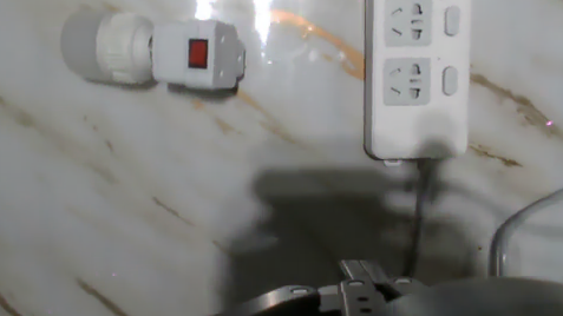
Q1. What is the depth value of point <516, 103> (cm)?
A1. 42.4 centimeters

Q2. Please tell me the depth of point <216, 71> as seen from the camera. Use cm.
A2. 34.2 centimeters

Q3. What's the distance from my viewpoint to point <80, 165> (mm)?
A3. 419 millimeters

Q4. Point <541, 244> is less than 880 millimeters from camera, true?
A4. yes

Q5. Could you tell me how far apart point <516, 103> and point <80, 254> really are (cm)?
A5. 36.7 centimeters

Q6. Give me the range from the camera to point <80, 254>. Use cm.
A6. 43.1 centimeters

